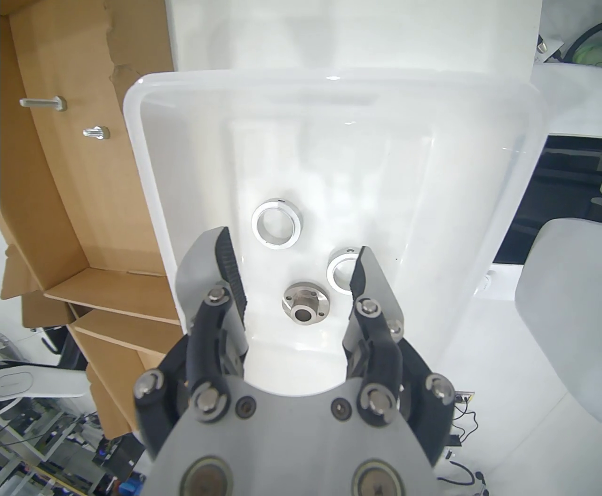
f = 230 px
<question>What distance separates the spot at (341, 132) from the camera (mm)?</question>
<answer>182 millimeters</answer>
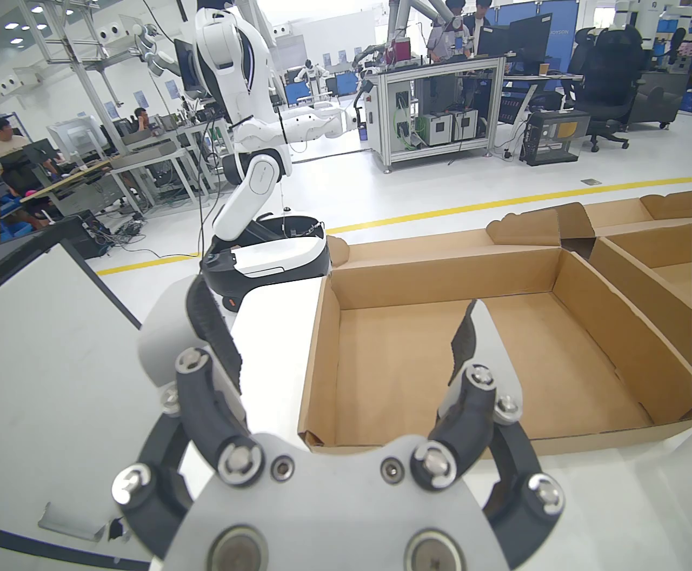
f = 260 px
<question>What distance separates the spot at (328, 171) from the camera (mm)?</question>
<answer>3234 millimeters</answer>
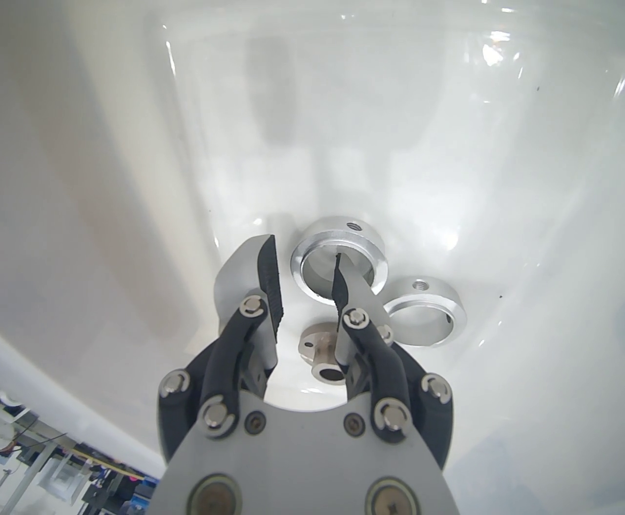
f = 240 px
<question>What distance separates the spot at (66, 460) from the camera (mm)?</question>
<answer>2702 millimeters</answer>
